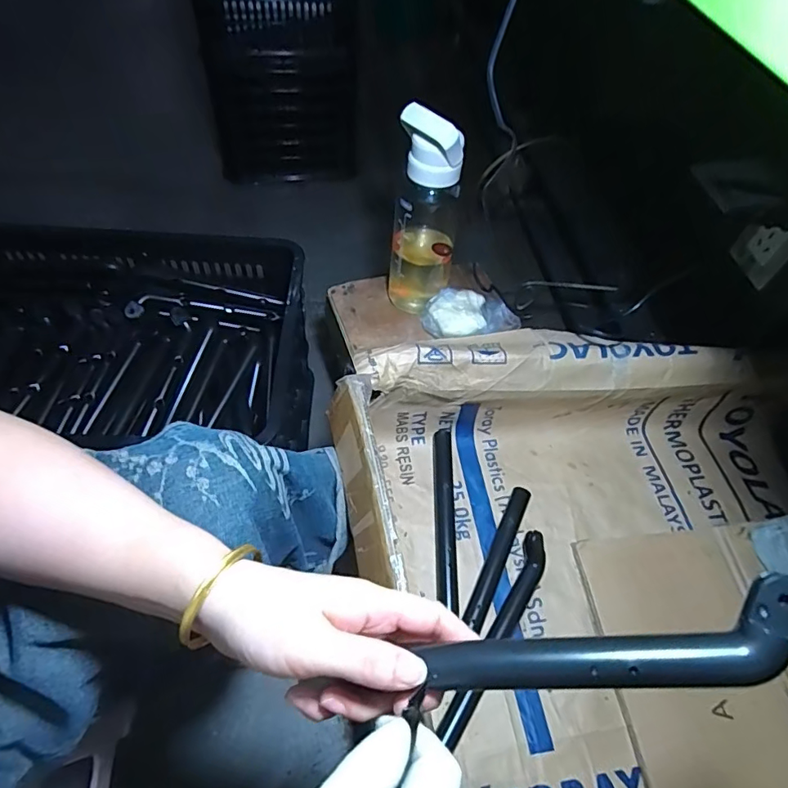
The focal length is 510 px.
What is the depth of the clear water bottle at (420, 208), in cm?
69.8
